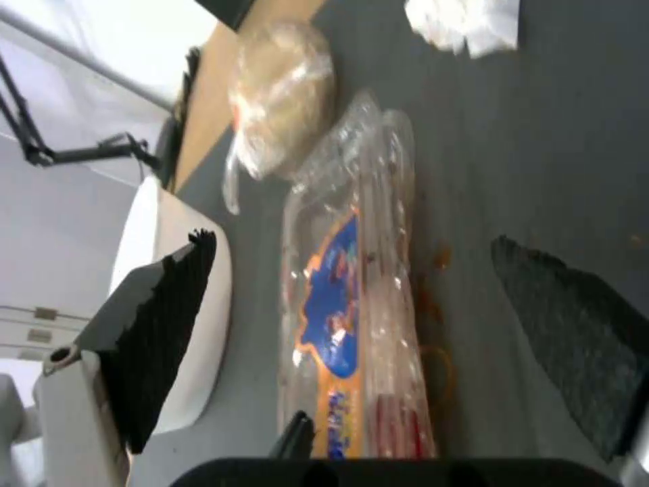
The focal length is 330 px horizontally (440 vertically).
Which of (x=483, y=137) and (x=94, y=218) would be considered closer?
(x=483, y=137)

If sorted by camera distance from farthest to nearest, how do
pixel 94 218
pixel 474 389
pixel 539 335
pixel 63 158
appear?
1. pixel 94 218
2. pixel 63 158
3. pixel 474 389
4. pixel 539 335

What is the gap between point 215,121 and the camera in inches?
21.81

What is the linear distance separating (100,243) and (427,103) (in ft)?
3.841

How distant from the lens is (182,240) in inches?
12.91

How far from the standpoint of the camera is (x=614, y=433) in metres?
0.072

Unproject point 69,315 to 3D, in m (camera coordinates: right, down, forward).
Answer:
(-0.719, 0.149, 0.917)

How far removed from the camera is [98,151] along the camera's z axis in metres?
0.739

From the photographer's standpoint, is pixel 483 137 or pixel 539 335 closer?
pixel 539 335

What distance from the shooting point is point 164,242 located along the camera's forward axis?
30.5 centimetres

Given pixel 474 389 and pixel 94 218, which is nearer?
pixel 474 389

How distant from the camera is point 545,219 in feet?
0.450

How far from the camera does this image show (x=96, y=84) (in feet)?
2.706

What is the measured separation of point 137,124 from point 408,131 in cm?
94.9

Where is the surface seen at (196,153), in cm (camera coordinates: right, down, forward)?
(-24.1, -12.7, 61.2)

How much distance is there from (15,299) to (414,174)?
1.105 metres

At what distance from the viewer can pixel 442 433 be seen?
0.154 metres

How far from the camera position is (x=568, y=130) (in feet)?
0.447

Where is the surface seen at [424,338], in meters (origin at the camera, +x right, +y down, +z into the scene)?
(0.051, 0.036, 0.170)

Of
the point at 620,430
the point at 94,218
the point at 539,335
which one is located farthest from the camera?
the point at 94,218

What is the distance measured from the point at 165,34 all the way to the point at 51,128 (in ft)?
1.660

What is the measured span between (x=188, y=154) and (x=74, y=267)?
614 millimetres

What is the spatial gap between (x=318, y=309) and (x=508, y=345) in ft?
0.296
